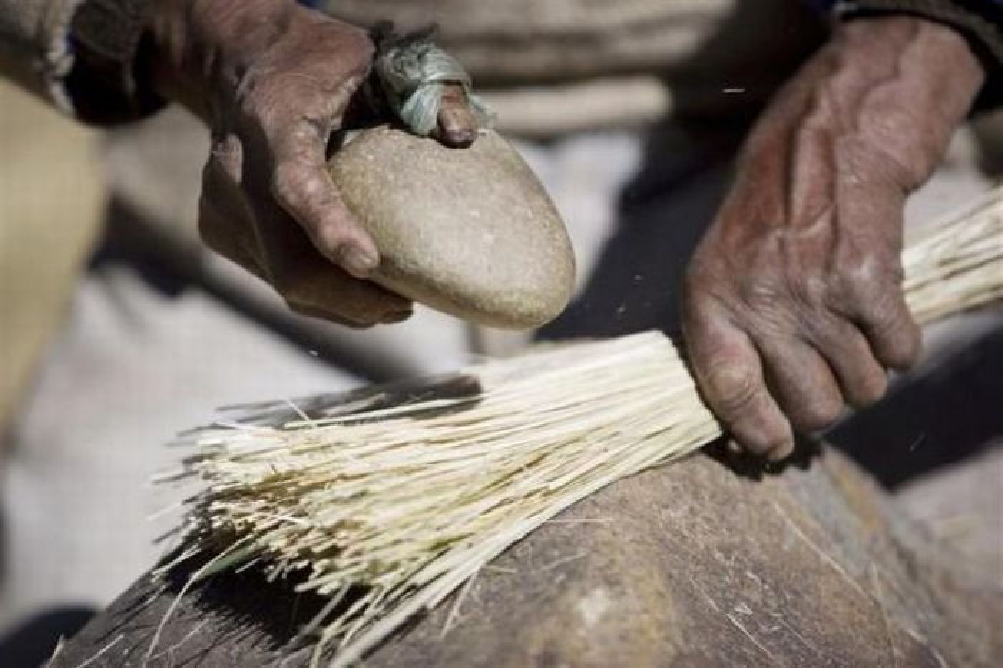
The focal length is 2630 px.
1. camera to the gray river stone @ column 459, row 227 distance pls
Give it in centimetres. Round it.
The gray river stone @ column 459, row 227 has a depth from the camera of 105 cm.
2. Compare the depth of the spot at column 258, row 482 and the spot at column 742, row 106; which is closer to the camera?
Of the spot at column 258, row 482 and the spot at column 742, row 106, the lower depth value goes to the spot at column 258, row 482.
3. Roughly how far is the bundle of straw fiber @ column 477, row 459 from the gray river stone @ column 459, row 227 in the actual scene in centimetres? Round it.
The estimated distance from the gray river stone @ column 459, row 227 to the bundle of straw fiber @ column 477, row 459 is 10 cm.
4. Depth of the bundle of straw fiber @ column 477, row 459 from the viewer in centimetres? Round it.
The estimated depth of the bundle of straw fiber @ column 477, row 459 from the camera is 108 cm.
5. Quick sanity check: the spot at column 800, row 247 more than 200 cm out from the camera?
no
